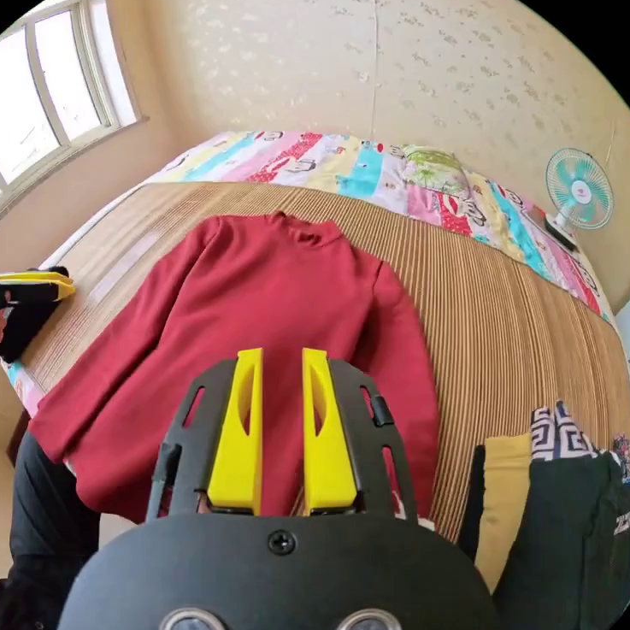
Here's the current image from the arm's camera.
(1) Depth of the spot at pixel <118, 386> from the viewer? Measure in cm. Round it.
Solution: 34 centimetres
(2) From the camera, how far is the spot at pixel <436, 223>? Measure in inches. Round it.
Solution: 31 inches
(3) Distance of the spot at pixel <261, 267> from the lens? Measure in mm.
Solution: 525 millimetres
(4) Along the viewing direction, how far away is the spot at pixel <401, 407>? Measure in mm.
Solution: 359 millimetres
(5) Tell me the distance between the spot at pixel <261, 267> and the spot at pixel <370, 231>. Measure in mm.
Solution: 354 millimetres
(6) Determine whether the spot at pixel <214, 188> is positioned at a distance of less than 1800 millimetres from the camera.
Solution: Yep
